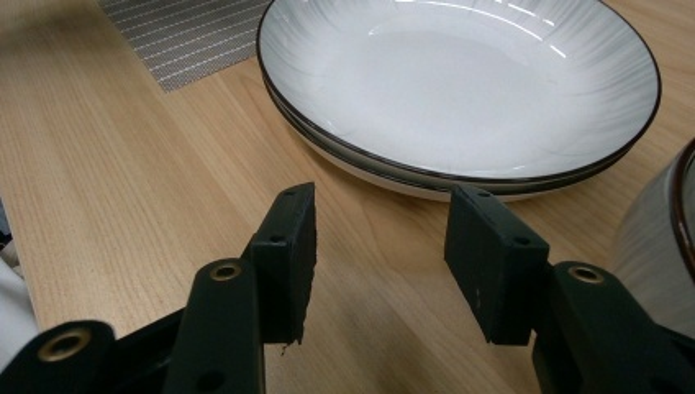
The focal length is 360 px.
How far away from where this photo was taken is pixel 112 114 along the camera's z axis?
0.188 metres

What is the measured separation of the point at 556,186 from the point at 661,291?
4.8 cm

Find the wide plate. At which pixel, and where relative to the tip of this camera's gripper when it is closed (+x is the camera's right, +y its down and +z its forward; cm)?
(459,84), offset (5.2, -6.6, 7.8)

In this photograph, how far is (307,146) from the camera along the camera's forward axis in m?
0.176

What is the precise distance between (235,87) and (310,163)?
0.236ft

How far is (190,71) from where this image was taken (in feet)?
0.685

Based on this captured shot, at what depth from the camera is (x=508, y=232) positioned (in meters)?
0.073

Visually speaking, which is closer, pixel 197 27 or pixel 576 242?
pixel 576 242

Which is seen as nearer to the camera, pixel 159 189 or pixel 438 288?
pixel 438 288

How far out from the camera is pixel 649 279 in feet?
0.279

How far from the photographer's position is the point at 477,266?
80 mm

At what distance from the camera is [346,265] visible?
141 millimetres

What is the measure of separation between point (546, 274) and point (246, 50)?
0.693 feet

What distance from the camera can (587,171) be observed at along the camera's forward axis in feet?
0.391

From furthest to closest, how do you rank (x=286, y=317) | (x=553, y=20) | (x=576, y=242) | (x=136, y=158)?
1. (x=553, y=20)
2. (x=136, y=158)
3. (x=576, y=242)
4. (x=286, y=317)

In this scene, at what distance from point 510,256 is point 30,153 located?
21.5 centimetres

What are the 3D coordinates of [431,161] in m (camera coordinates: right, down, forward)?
(0.037, -0.015, 0.157)

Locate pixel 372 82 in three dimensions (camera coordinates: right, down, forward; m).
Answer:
(0.014, -0.060, 0.188)
